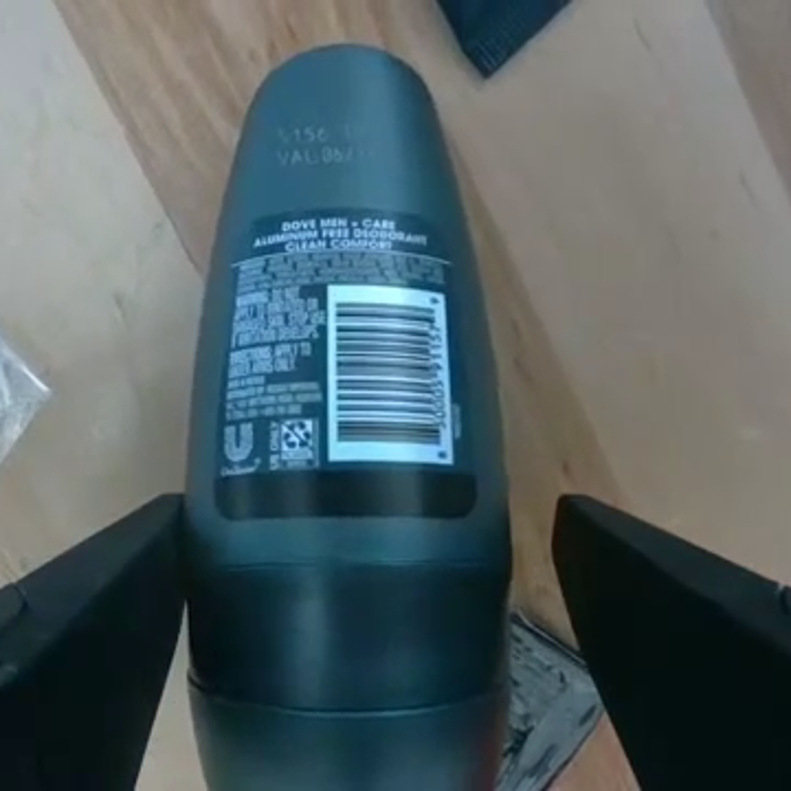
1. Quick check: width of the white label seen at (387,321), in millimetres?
Around 15 millimetres, I'd say.
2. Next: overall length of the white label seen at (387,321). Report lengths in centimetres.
Approximately 2.2 centimetres.
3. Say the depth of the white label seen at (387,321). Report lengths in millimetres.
89 millimetres or so.
